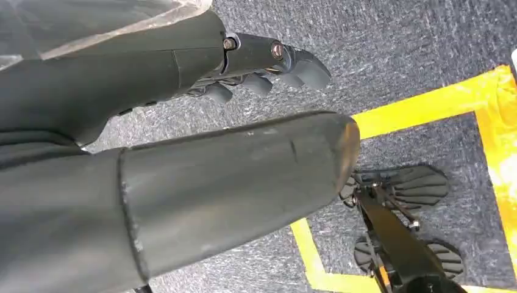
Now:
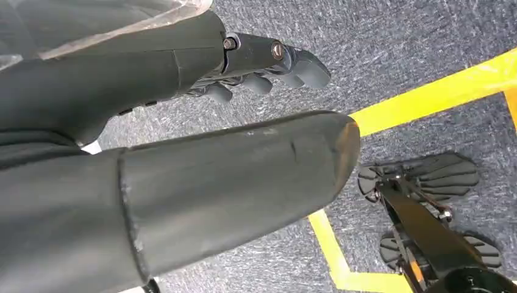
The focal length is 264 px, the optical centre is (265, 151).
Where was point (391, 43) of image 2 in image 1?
[376, 57]
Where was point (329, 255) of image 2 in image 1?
[306, 256]
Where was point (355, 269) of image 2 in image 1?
[330, 270]
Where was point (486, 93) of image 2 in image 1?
[459, 112]
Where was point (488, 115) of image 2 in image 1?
[460, 131]
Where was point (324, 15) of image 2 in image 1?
[315, 23]
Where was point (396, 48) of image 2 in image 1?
[381, 62]
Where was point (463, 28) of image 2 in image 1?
[443, 49]
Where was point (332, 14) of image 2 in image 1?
[322, 23]
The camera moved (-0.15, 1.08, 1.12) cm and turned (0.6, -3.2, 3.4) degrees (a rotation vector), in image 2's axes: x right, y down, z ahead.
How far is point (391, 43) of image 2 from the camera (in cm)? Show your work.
Same point in image 1: (376, 57)
Lens distortion: small
Without the rotation = (376, 57) rotated by (-0.6, 3.2, -3.4) degrees = (387, 51)
Disparity in y = 51 - 43 = 8 px, too small to triangulate
Estimated depth ≈ 52.3 cm
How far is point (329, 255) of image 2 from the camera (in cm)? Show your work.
Same point in image 1: (306, 256)
Lens distortion: small
Without the rotation = (306, 256) rotated by (-0.6, 3.2, -3.4) degrees = (328, 257)
Disparity in y = 257 - 255 = 2 px, too small to triangulate
Estimated depth ≈ 77.0 cm
